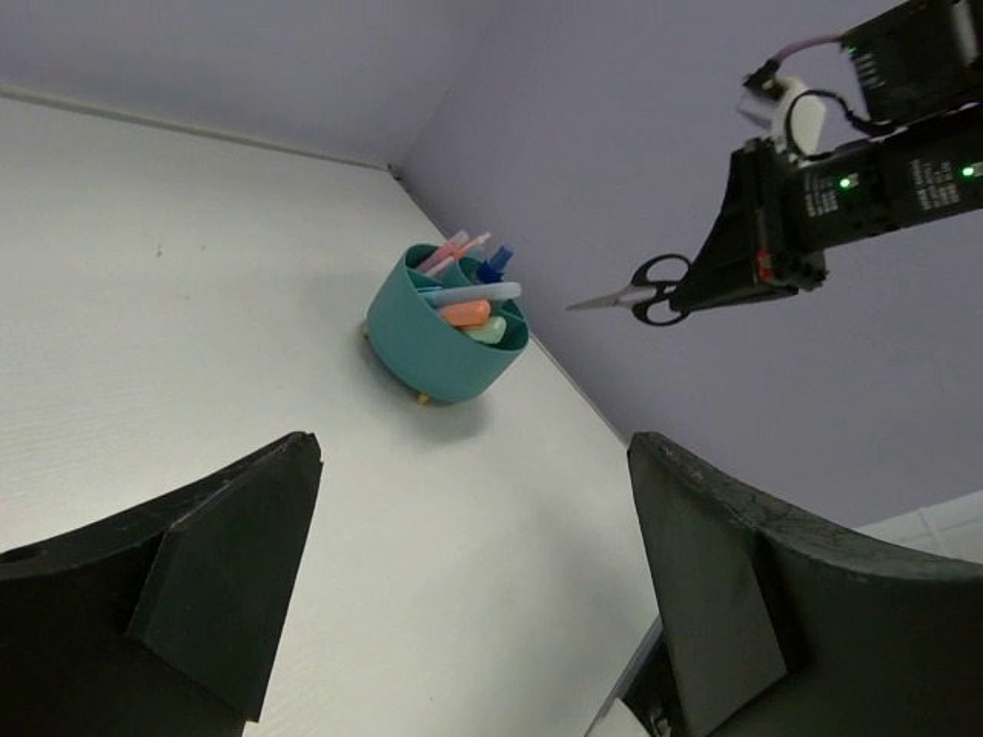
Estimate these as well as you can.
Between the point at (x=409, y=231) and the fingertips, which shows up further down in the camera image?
the fingertips
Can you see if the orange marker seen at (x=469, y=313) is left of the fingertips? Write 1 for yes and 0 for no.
1
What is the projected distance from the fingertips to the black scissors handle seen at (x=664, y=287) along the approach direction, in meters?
roughly 0.268 m
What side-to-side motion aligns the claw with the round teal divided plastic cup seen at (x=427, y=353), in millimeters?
left 54 mm
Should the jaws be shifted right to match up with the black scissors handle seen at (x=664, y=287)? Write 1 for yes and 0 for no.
1
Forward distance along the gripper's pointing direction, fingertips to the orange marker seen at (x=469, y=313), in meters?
roughly 0.280 m
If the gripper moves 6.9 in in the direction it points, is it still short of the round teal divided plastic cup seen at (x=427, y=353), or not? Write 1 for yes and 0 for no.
1
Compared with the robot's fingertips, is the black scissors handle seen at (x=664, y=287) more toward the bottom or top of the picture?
top
